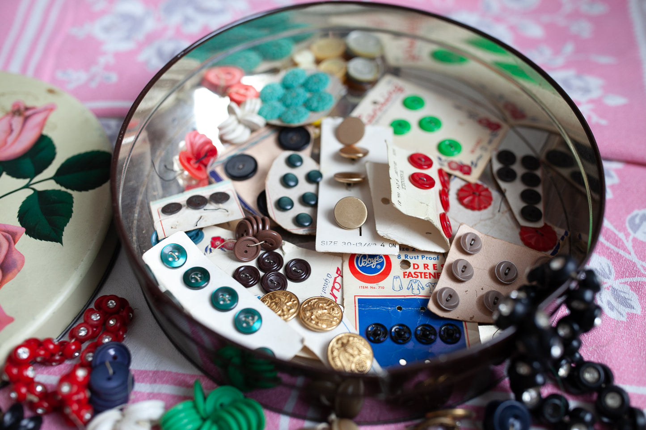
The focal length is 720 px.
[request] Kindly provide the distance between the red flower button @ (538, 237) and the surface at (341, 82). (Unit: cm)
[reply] 15.4 cm
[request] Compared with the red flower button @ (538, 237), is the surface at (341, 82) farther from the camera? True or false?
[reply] true
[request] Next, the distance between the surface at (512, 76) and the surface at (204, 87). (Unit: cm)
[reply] 18.3 cm
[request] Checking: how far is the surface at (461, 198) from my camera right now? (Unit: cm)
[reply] 39.0 cm
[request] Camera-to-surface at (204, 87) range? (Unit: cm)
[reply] 43.1 cm
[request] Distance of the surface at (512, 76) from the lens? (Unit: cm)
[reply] 42.5 cm
